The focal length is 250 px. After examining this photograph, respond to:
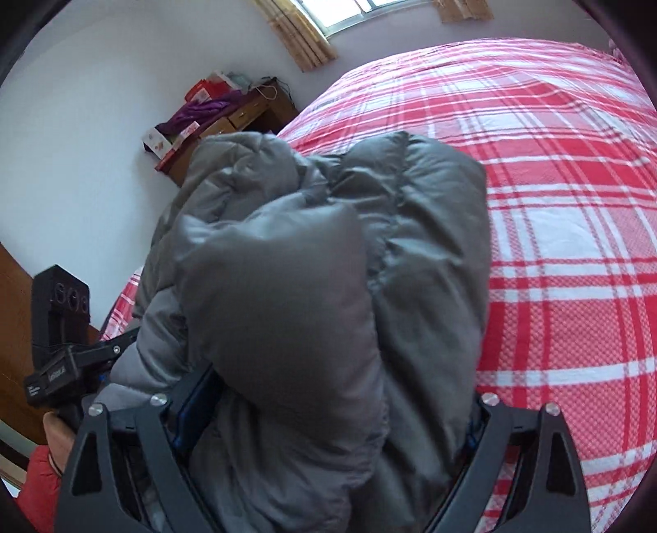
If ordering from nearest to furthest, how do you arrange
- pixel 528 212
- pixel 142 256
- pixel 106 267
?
1. pixel 528 212
2. pixel 106 267
3. pixel 142 256

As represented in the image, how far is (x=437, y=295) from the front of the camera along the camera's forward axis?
0.266ft

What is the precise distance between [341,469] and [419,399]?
0.115 feet

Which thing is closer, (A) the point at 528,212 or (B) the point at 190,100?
(A) the point at 528,212

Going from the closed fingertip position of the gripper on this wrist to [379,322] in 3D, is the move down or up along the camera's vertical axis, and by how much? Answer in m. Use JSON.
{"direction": "up", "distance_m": 0.022}

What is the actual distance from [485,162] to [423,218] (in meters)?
0.13

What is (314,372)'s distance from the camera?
0.223 feet

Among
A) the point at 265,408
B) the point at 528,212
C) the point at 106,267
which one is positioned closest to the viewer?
the point at 265,408

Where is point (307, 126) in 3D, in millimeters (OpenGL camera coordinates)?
(-26, 312, -443)

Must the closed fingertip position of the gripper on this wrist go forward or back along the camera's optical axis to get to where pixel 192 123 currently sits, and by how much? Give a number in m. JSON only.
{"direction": "forward", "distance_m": 1.027}

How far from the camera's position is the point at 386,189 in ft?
0.37

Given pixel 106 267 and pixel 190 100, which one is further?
pixel 190 100

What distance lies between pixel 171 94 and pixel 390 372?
2.50 meters

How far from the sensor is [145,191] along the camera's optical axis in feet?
4.68

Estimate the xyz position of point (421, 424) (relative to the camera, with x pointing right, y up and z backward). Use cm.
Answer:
(3.4, -4.9, -7.0)

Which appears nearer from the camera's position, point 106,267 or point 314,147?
point 314,147

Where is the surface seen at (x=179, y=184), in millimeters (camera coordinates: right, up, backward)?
(-1092, 737, -1629)

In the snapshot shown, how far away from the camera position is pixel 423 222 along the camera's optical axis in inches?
3.76

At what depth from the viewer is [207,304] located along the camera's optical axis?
0.243 feet

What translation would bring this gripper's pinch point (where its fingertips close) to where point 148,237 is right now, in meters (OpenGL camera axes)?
(-1.234, 0.339, -1.350)

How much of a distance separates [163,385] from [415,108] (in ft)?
1.29

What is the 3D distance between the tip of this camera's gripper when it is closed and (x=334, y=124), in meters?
0.38

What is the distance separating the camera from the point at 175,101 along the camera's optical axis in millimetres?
1490

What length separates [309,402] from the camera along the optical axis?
0.228 feet

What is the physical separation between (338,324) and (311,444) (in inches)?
1.63

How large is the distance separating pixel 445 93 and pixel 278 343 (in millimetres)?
404

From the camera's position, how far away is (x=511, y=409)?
6.2cm
